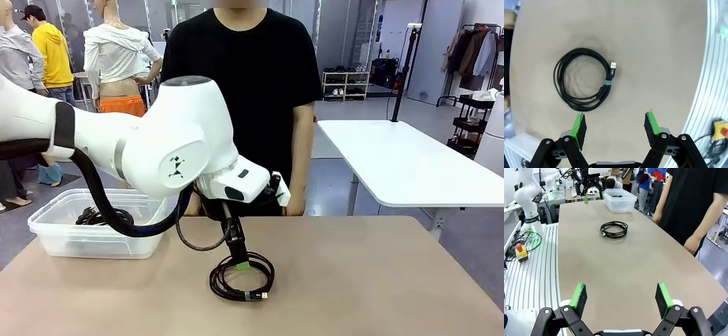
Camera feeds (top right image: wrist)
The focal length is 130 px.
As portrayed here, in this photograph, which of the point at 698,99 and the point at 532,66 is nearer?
the point at 532,66

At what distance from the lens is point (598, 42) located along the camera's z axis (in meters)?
0.29

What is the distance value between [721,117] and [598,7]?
661 millimetres

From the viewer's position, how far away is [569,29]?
0.961 feet

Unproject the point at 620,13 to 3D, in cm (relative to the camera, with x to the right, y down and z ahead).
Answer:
(1.2, -17.5, 27.3)

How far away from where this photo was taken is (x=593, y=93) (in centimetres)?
31.8

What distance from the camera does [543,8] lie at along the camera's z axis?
28.7cm

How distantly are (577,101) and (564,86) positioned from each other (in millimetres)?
54

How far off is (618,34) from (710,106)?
1.537 feet

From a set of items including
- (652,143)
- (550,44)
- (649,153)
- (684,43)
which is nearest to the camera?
(649,153)

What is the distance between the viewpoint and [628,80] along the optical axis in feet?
0.99

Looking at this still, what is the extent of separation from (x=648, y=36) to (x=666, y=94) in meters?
0.15

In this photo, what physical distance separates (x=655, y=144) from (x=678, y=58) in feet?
0.82

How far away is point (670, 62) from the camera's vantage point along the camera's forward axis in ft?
0.92

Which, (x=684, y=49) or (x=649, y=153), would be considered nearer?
(x=649, y=153)

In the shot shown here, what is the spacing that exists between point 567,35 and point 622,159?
0.39m

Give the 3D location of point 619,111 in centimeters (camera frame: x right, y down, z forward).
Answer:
(1.0, 6.3, 31.9)

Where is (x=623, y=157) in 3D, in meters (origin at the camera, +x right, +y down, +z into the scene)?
(0.023, 0.218, 0.348)

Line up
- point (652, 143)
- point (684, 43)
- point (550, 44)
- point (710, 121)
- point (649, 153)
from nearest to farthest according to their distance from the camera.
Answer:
point (649, 153) < point (652, 143) < point (684, 43) < point (550, 44) < point (710, 121)

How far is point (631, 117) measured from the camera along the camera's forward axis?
31.9 centimetres

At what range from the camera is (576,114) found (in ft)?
1.10

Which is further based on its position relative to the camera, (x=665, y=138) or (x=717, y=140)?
(x=717, y=140)

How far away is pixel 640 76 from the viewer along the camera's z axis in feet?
0.97
